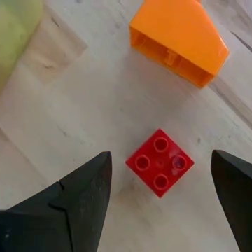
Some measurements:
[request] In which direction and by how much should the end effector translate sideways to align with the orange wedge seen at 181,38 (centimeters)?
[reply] Right by 1.1 centimeters
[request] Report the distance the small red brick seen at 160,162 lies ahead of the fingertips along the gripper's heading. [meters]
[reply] 0.031 meters
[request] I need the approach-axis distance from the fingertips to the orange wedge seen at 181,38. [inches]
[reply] 2.2 inches
